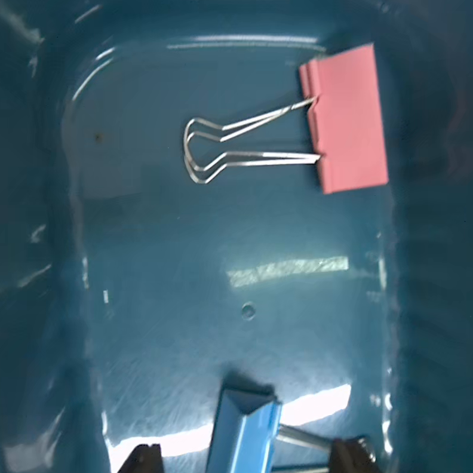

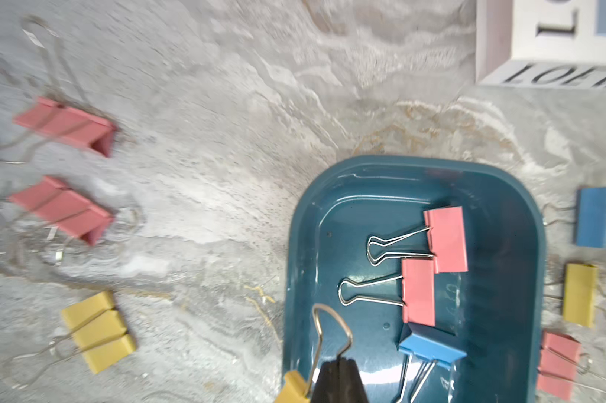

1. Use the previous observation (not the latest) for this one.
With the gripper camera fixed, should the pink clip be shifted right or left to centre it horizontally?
left
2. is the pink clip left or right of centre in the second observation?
right
